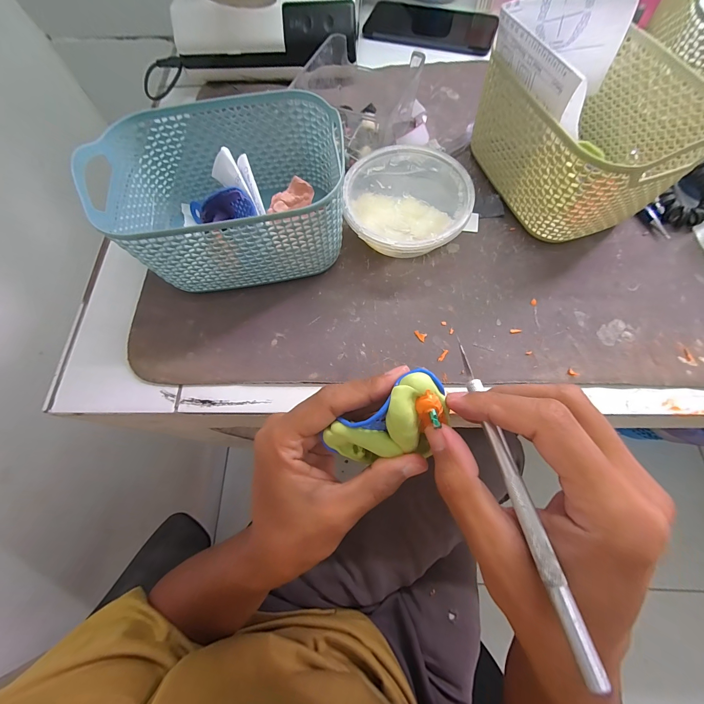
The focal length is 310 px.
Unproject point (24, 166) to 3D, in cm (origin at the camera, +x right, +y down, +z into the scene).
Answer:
(-40.6, -23.0, 38.1)

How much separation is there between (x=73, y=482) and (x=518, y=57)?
2.312 ft

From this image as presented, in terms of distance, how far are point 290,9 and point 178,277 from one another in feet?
1.004

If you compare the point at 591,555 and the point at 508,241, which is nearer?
the point at 591,555

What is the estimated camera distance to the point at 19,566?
0.399m

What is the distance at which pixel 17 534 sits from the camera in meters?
0.398

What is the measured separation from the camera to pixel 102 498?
1.639 ft

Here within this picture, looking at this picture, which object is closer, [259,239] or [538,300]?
[259,239]

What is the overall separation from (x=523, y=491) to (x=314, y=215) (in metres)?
0.189

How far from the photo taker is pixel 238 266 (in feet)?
0.753

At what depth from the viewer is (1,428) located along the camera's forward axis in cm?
36.9

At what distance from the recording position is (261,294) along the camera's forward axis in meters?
0.266

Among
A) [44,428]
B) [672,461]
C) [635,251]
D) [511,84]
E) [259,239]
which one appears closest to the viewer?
[259,239]

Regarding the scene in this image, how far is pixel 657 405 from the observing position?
224 mm

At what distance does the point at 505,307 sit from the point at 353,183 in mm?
162

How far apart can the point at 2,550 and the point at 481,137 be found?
719mm

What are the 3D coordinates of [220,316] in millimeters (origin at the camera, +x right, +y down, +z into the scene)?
(-111, -30, 260)

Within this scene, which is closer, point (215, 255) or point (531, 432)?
point (531, 432)

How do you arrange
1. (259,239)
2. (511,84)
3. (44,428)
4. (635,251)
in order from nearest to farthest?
(259,239) → (511,84) → (635,251) → (44,428)

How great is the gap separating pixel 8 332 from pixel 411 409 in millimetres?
548

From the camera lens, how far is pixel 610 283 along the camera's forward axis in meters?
0.257

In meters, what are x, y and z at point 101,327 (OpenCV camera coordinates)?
(-0.233, -0.023, 0.285)

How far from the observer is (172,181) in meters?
0.269
